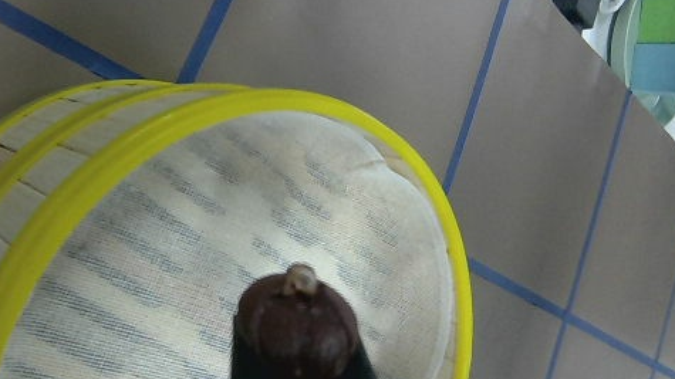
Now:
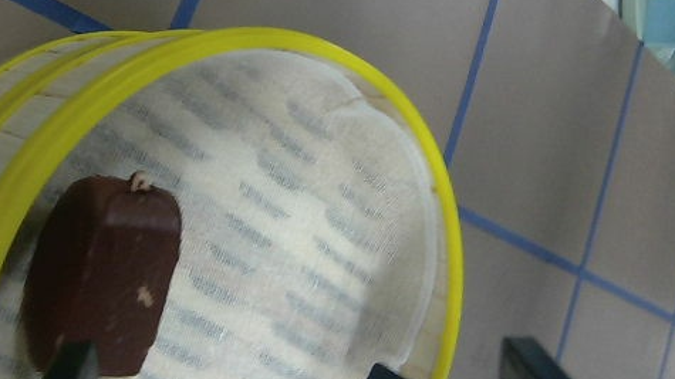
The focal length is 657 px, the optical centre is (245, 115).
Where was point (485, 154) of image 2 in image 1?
[478, 199]
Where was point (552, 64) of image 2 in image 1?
[544, 112]
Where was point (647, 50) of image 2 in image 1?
[634, 97]
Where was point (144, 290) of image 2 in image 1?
moved
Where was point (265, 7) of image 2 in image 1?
[272, 53]
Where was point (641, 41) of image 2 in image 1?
[629, 89]
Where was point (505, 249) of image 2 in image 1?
[494, 292]
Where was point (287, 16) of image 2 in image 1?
[294, 62]
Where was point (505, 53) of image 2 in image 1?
[499, 101]
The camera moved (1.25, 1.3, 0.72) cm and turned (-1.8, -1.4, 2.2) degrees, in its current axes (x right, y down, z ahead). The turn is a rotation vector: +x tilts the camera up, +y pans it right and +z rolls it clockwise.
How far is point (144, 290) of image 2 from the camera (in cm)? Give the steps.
Same point in image 1: it moved, so can't triangulate
Depth ≈ 21.5 cm
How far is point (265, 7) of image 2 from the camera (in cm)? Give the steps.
Same point in image 1: (272, 53)
Lens distortion: small
Corrected for the turn = (272, 53) rotated by (1.8, 1.4, -2.2) degrees = (285, 31)
Shift in y = 31 - 7 = 24 px
Pixels from centre = 31 - 115 = -84 px
Depth = (focal length * move down - pixels from centre * move ahead) / shift = (657 * 1.3 - (-84) * 0.72) / 24 = (854.1 - (-60.48)) / 24 = 914.58 / 24 = 38.1 cm
